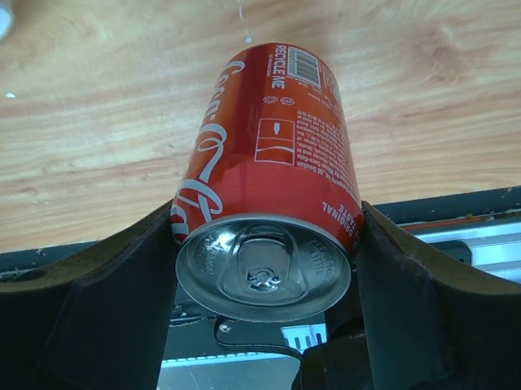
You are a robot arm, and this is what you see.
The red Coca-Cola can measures 0.058 meters across.
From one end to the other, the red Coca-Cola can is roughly 0.117 meters.
